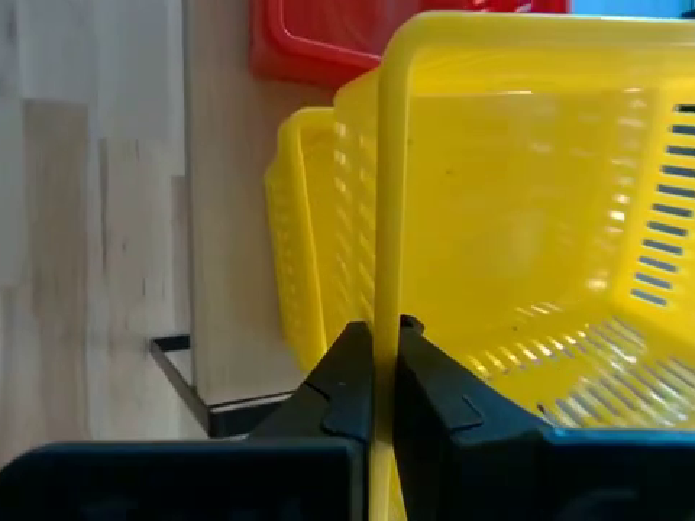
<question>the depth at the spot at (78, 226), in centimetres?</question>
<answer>The spot at (78, 226) has a depth from the camera of 30.9 centimetres.</answer>
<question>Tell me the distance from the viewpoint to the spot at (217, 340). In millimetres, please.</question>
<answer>The depth of the spot at (217, 340) is 212 millimetres.</answer>
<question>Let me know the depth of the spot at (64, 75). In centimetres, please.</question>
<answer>The camera is separated from the spot at (64, 75) by 30.2 centimetres.</answer>
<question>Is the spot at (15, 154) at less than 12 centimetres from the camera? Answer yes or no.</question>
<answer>No.</answer>
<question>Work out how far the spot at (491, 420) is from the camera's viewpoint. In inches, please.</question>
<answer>The spot at (491, 420) is at a depth of 2.5 inches.</answer>
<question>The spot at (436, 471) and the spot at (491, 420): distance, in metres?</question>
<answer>Going straight from the spot at (436, 471) to the spot at (491, 420) covers 0.011 metres.</answer>
